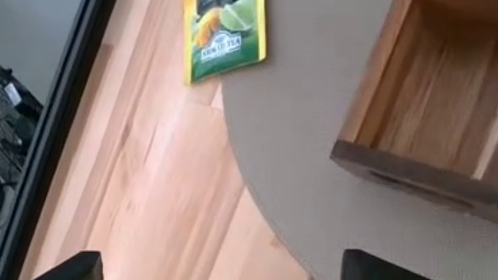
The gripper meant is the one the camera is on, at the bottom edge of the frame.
Prompt: Where's the wooden tray at [490, 58] relative to you, gripper frame, all three ways?
A: left: 133mm, down: 46mm, forward: 118mm B: right: 133mm, up: 46mm, forward: 118mm C: right: 133mm, down: 46mm, forward: 118mm D: left: 133mm, up: 46mm, forward: 118mm
Response: B

Prompt: How far sideways, vertically and forward or back is the yellow-green tea packet at [226, 18] from the tool tip?
A: right: 16mm, down: 68mm, forward: 221mm B: right: 16mm, up: 68mm, forward: 221mm
Response: B

